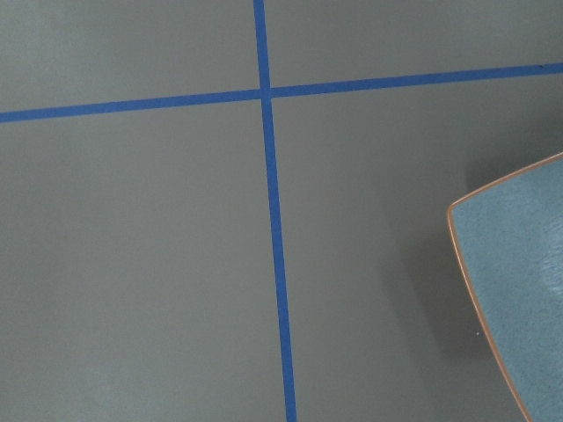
- The spot at (218, 113) is how far from the camera (m)? Leave out the unit.
= 0.401
- State how much farther from the camera the spot at (419, 112) is than the spot at (485, 255). In m, please. Leave out the unit.
= 0.058
- which is deeper the spot at (559, 258) or the spot at (175, 154)
= spot at (175, 154)
- In this picture, how far from the camera is the spot at (508, 155) (m)? Leave out the unit.
= 0.393
- Distance of the spot at (460, 107) from the lens (m)? Leave out the unit.
= 0.395
- Determine the distance from the spot at (559, 258) to the spot at (460, 107). In m, please. Leave out the unit.
= 0.162
